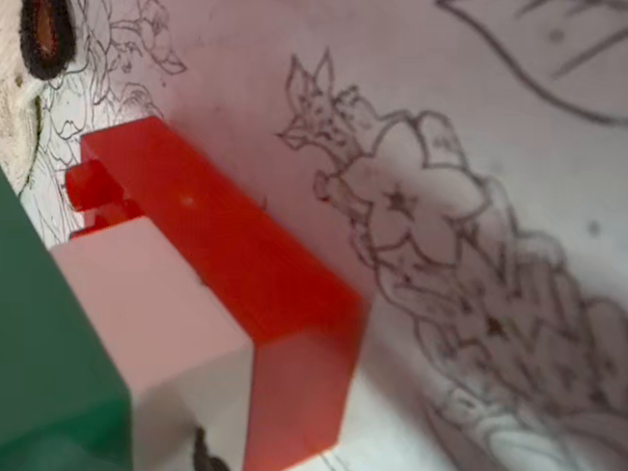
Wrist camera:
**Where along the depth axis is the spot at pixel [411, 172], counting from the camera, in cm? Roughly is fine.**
10 cm

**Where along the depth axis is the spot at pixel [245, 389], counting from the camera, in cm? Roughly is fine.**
10 cm

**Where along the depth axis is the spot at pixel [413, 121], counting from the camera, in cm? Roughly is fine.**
9 cm

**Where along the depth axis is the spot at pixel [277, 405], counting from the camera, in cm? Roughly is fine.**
11 cm

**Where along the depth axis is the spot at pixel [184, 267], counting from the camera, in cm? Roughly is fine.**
11 cm

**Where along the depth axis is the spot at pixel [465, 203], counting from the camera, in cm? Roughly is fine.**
9 cm

